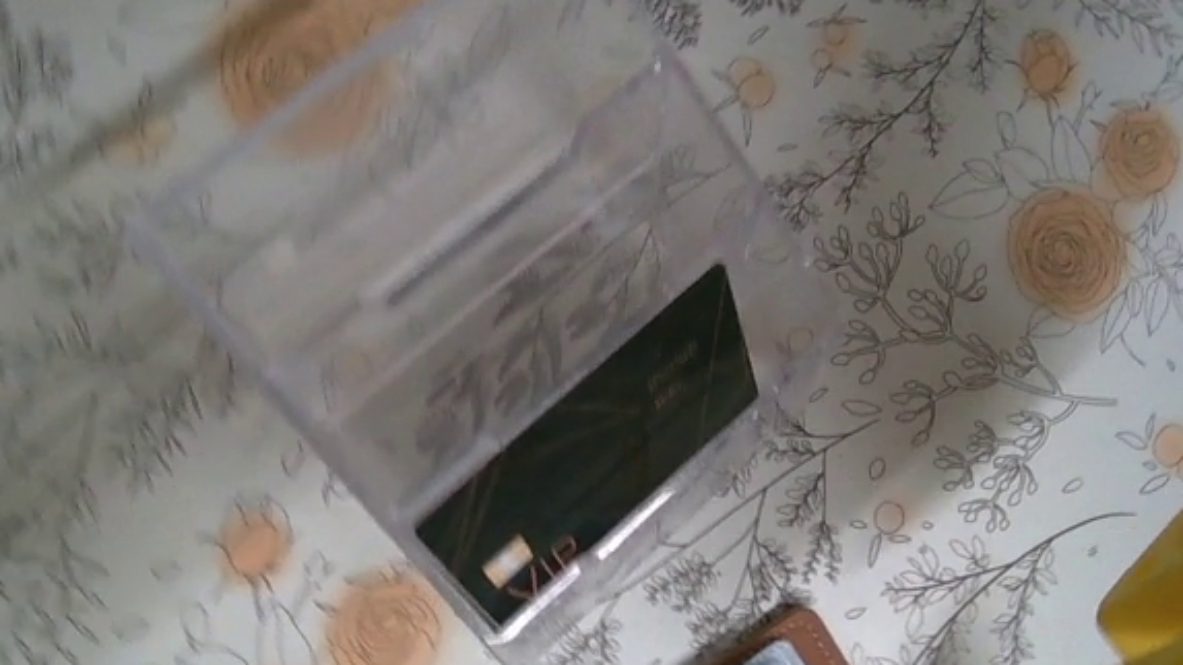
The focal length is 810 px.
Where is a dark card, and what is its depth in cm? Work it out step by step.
Pixel: (641, 416)
Edge pixels: (456, 579), (739, 328)
Size in pixels = sqrt((739 - 456)^2 + (579 - 328)^2) = 378 px
Actual size: about 8.4 cm
Depth = focal length * actual size / size in pixels = 810 * 8.4 / 378 = 18.0 cm
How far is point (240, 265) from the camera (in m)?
0.197
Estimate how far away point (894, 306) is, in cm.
22.4
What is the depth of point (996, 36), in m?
0.234
